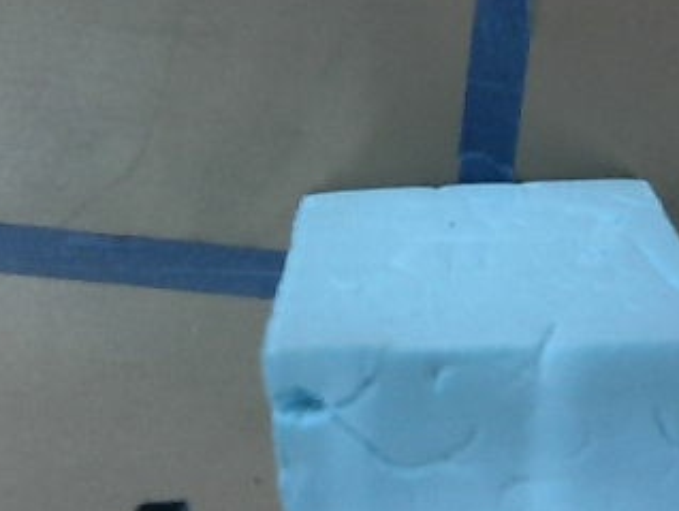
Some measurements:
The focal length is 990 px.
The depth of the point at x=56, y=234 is 184 mm.
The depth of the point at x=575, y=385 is 121 mm.
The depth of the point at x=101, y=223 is 182 mm.
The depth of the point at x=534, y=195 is 162 mm.
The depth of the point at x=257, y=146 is 174 mm.
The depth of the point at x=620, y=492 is 125 mm.
